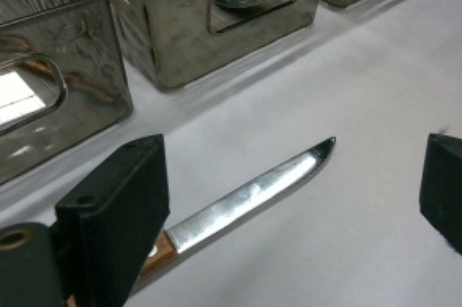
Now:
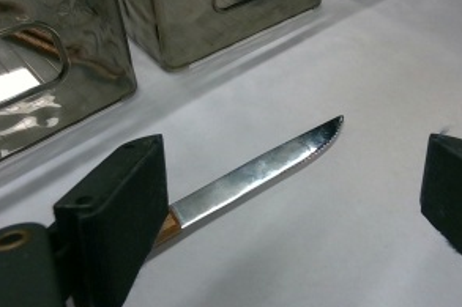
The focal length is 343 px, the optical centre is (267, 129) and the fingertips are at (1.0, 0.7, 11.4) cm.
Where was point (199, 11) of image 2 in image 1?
[194, 34]
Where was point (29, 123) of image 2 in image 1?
[27, 148]
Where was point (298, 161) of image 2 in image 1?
[292, 183]
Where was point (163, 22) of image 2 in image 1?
[158, 45]
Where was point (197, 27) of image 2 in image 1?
[193, 48]
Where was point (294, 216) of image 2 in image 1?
[287, 239]
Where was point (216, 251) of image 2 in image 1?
[212, 276]
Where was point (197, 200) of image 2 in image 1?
[193, 225]
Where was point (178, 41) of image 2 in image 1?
[174, 62]
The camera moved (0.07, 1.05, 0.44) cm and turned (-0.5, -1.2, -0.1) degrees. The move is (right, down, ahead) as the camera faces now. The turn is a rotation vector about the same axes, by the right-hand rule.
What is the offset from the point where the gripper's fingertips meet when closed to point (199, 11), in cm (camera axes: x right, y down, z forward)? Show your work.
Same point in image 1: (194, 34)
Lens distortion: small
With the camera's turn undone = (194, 34) rotated by (0.5, 1.2, 0.1) degrees = (201, 31)
Disparity in y = 31 − 11 = 20 px
Pixels from centre = 31 − 129 = -98 px
Depth = (focal length × move down − pixels from centre × move ahead) ÷ disparity = (343 × 1.05 − (-98) × 0.44) ÷ 20 = (360.15 − (-43.12)) ÷ 20 = 403.27 ÷ 20 = 20.2 cm
Right of the camera = (x − centre x) × depth ÷ focal length = (199 − 267) × 20.2 ÷ 343 = -4.0 cm
Down from the camera = (y − centre y) × depth ÷ focal length = (11 − 129) × 20.2 ÷ 343 = -6.9 cm
From the fingertips = (right, down, depth) − fingertips = (-4.0, -6.9, 20.2) − (1.0, 0.7, 11.4) = (-5.0, -7.6, 8.8) cm
Would the fingertips close on that exact spot? no
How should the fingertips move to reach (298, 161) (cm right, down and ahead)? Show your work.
Same point in image 1: (292, 183)
Lens distortion: small
With the camera's turn undone = (292, 183) rotated by (0.5, 1.2, 0.1) degrees = (299, 180)
Disparity in y = 180 − 161 = 19 px
Pixels from centre = 180 − 129 = 51 px
Depth = (focal length × move down − pixels from centre × move ahead) ÷ disparity = (343 × 1.05 − 51 × 0.44) ÷ 19 = (360.15 − 22.44) ÷ 19 = 337.71 ÷ 19 = 17.8 cm
Right of the camera = (x − centre x) × depth ÷ focal length = (298 − 267) × 17.8 ÷ 343 = 1.6 cm
Down from the camera = (y − centre y) × depth ÷ focal length = (161 − 129) × 17.8 ÷ 343 = 1.7 cm
From the fingertips = (right, down, depth) − fingertips = (1.6, 1.7, 17.8) − (1.0, 0.7, 11.4) = (0.6, 1.0, 6.4) cm
Would the fingertips close on that exact spot? no
